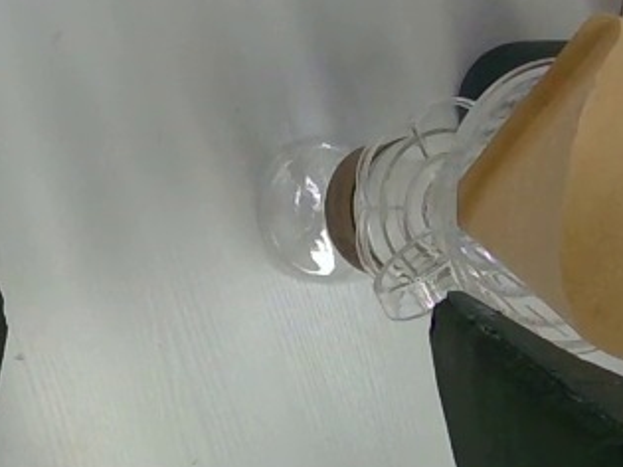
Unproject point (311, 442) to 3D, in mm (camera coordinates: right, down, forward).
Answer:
(-1, 127, 478)

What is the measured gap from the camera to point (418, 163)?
1.053ft

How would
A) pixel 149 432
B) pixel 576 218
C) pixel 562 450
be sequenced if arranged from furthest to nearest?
pixel 149 432
pixel 576 218
pixel 562 450

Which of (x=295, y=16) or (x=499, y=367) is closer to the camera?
(x=499, y=367)

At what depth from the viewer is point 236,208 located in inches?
17.96

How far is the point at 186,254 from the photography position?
444 millimetres

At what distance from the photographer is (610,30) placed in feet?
0.86

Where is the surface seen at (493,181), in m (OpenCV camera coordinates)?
(0.059, -0.017, 0.264)

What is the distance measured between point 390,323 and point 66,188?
218 mm

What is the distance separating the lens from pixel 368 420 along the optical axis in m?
0.49

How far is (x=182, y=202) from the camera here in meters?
0.44

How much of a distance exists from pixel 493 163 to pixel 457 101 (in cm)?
25.8

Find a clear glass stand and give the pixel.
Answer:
[412,214]

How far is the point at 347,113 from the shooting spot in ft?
1.59

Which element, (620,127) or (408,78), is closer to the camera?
(620,127)

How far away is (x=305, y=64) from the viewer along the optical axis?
47.2cm

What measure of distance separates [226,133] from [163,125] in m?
0.04

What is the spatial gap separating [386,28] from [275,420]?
25.2 centimetres
